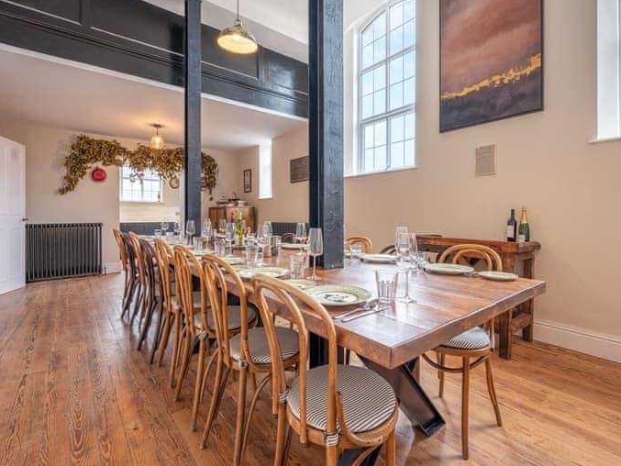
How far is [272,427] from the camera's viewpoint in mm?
1744

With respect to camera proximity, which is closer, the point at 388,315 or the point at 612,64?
the point at 388,315

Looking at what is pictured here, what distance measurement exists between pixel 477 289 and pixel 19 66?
4.49 meters

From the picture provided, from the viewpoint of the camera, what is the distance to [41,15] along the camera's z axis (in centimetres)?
309

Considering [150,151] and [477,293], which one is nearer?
[477,293]

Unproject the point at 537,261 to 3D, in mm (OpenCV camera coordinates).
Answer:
(1914, 236, 2710)

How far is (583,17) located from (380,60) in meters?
2.35

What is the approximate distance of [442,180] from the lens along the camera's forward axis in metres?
3.34

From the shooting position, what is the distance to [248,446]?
1.61m

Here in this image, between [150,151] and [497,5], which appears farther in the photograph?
[150,151]

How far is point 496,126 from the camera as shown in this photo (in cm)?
288

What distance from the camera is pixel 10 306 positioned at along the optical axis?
394 centimetres

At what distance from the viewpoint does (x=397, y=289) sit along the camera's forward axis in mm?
1284

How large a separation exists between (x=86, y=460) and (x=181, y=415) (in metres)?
0.42

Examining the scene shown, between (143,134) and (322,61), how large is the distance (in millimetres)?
5229

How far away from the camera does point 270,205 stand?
21.6ft

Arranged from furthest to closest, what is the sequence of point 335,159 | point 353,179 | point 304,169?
point 304,169 → point 353,179 → point 335,159

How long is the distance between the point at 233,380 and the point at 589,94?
10.8 feet

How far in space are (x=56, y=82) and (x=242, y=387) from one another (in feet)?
13.5

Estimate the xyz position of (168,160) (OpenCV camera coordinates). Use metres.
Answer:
(-2.75, -1.44, 6.45)

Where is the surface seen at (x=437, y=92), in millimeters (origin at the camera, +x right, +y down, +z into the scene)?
(1347, -1499, 3333)

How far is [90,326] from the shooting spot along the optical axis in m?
3.31

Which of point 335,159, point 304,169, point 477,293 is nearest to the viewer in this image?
point 477,293
